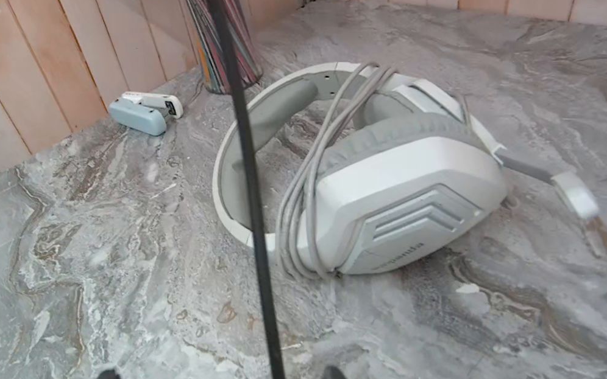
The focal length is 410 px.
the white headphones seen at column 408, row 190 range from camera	0.23m.
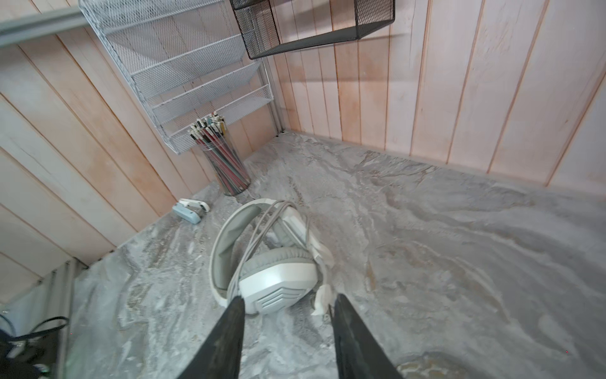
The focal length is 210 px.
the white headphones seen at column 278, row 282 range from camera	0.24m.
